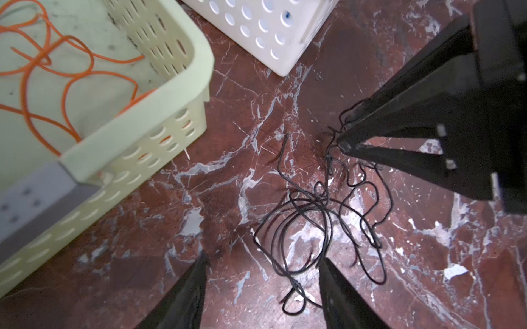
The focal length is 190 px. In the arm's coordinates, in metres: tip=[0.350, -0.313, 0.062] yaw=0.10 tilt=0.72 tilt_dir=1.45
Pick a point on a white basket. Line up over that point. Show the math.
White basket: at (275, 28)
Where the gripper would land: (248, 249)
Error right in the picture ≈ 0.011 m
Error up in the picture ≈ 0.146 m
Picture right, in the arm's axes = (cos(yaw), sin(yaw)) = (cos(0.10), sin(0.10)) = (0.995, 0.100)
Picture up, in the arm's axes = (-sin(yaw), cos(yaw)) = (-0.100, 0.995)
Move = error right × picture right + error up × picture up = 0.011 × (0.995, 0.100) + 0.146 × (-0.100, 0.995) = (-0.004, 0.146) m
New position = tip + move = (0.350, -0.313) + (-0.004, 0.146) = (0.346, -0.167) m
Length of the move = √((-0.004)² + 0.146²) = 0.146 m
Lined up already (within 0.02 m)? 0.146 ≥ 0.02, so no
